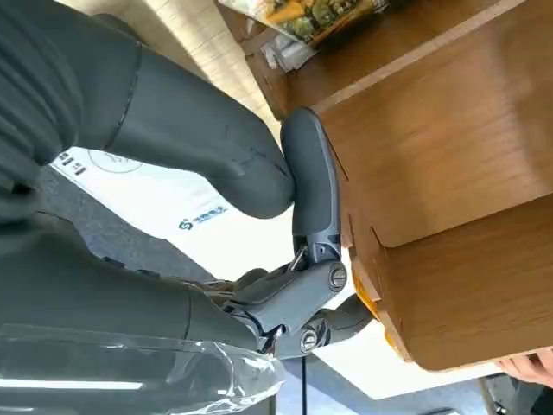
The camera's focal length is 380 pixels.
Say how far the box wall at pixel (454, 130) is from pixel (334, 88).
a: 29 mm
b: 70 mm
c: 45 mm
b
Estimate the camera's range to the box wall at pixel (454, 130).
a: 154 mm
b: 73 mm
a
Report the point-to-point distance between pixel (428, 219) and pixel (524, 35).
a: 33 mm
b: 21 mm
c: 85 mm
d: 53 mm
c
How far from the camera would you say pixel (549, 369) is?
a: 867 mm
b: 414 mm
b
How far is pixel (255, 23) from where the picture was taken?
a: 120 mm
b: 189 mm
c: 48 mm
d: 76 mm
a
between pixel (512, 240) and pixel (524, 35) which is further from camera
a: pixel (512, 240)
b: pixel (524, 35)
a
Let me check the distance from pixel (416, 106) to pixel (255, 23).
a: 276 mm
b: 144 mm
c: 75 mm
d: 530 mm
c
